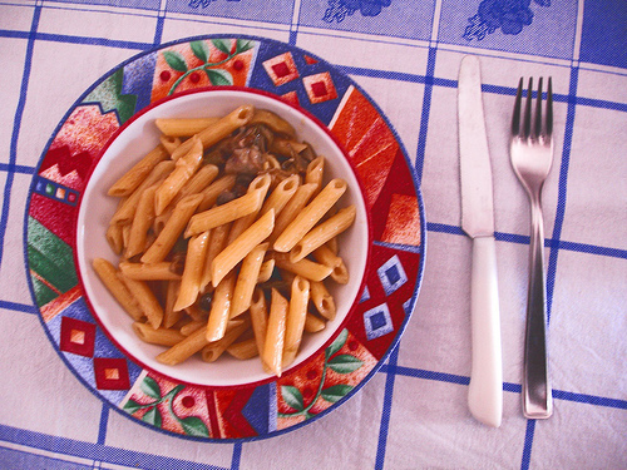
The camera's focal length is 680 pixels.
Input: Give me a length estimate for the table knife located at 480,248.
Output: 22.4 cm.
Input: Is the decorative plate located at 379,273 small enough across to fit a 40 cm opening? Return a boolean.
Output: True
Input: How far is the fork located at 533,181 from me, looking through this camera?
Output: 41.8 cm.
Input: will need to grip the white ceramic bowl located at 107,207, how wide is it
Output: 16.3 cm.
Input: Could you tell me how long the fork located at 533,181 is in the real world?
Output: 20.7 cm.
